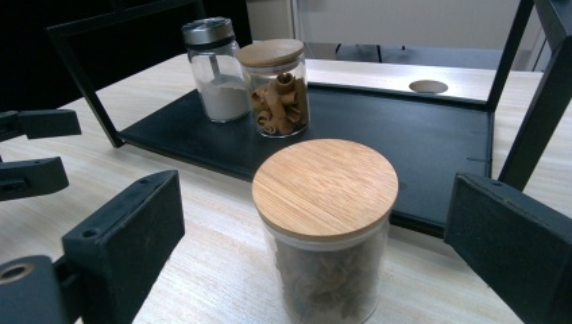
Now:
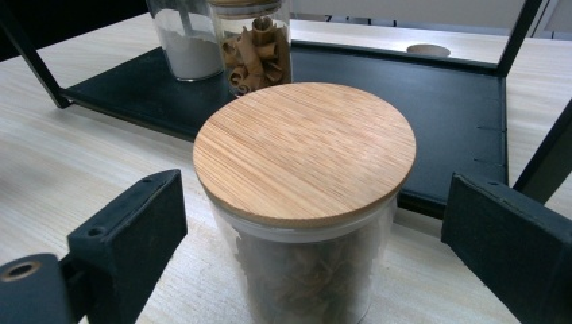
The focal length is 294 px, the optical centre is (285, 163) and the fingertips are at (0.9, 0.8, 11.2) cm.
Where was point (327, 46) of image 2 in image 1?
[338, 87]
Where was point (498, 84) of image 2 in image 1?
[487, 119]
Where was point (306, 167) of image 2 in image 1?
[327, 203]
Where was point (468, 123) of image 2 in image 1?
[459, 155]
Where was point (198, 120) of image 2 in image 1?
[234, 158]
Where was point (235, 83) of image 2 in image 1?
[261, 124]
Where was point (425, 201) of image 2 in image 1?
[421, 222]
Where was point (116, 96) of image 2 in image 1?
[162, 136]
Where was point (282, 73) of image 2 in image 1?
[301, 115]
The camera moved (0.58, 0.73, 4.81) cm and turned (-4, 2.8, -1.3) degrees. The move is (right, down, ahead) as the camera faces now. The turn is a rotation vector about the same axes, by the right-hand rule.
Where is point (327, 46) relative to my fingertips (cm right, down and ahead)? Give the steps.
Same point in image 1: (338, 87)
Lens distortion: small
With the camera's turn undone = (338, 87) rotated by (4, -2.8, 1.3) degrees = (326, 66)
Shift in y = 66 - 46 = 20 px
Pixels from centre = 66 - 163 = -97 px
Depth = (focal length × move down - pixels from centre × move ahead) / shift = (294 × 0.73 - (-97) × 4.81) / 20 = (214.62 - (-466.57)) / 20 = 681.19 / 20 = 34.1 cm
Right of the camera = (x - centre x) × depth / focal length = (327 - 285) × 34.1 / 294 = 4.9 cm
Down from the camera = (y - centre y) × depth / focal length = (46 - 163) × 34.1 / 294 = -13.6 cm
Offset = (right, down, depth) - fingertips = (4.9, -13.6, 34.1) - (0.9, 0.8, 11.2) = (4.0, -14.4, 22.9) cm
Is that point where the fingertips would close? no
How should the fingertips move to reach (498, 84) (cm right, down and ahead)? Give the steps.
Same point in image 1: (487, 119)
Lens distortion: small
With the camera's turn undone = (487, 119) rotated by (4, -2.8, 1.3) degrees = (470, 104)
Shift in x = 470 - 498 = -28 px
Pixels from centre = 470 - 285 = 185 px
Depth = (focal length × move right - pixels from centre × move ahead) / shift = (294 × 0.58 - 185 × 4.81) / (-28) = (170.52 - 889.85) / (-28) = -719.33 / (-28) = 25.7 cm
Right of the camera ≈ 18.8 cm
Down from the camera ≈ -7.0 cm
Offset = (right, down, depth) - fingertips = (18.8, -7.0, 25.7) - (0.9, 0.8, 11.2) = (17.9, -7.8, 14.5) cm
Is that point where the fingertips would close? no
